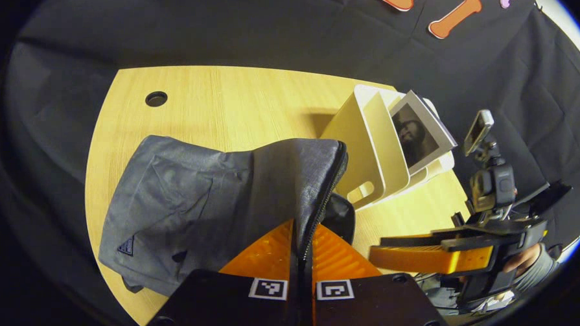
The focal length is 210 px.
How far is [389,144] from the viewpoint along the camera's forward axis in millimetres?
405

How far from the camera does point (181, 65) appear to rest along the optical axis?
0.467m

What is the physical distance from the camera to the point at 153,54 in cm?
38.2

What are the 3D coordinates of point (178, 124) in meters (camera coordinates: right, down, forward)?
(-0.245, -0.090, 0.400)

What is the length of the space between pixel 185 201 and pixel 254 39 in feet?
1.533

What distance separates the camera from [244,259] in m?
0.094

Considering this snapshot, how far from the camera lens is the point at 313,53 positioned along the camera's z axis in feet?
1.821

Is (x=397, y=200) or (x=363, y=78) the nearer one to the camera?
(x=397, y=200)

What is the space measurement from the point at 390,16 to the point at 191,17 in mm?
546

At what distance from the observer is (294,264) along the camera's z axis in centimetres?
9.2

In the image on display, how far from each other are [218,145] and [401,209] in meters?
0.509

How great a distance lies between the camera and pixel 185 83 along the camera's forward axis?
45.4 centimetres

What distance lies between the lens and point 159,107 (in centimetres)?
40.0

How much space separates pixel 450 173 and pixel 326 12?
860 mm

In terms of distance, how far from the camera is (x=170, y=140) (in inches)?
13.86

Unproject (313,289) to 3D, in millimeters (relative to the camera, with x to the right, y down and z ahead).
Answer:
(9, 61, 72)

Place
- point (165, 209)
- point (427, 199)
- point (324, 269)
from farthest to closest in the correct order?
1. point (427, 199)
2. point (165, 209)
3. point (324, 269)

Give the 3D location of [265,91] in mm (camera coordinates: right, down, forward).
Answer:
(-70, -223, 535)

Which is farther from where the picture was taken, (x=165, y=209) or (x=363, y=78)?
(x=363, y=78)

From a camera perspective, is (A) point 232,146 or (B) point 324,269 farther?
(A) point 232,146

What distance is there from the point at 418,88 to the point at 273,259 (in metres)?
0.976

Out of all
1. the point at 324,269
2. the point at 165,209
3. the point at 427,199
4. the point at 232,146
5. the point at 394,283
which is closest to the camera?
the point at 394,283

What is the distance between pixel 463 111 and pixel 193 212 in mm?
1254
